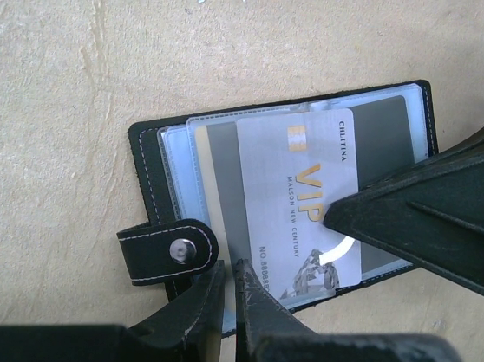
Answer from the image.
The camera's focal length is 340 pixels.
Would the fingers be to the left of the card holder at [166, 203] in this picture? No
Do the gripper's fingertips sit within 8 centimeters of the wallet, measured in a straight line? Yes
moving the gripper 2.8 centimeters forward: do the fingertips end up short of the card holder at [166, 203]? No
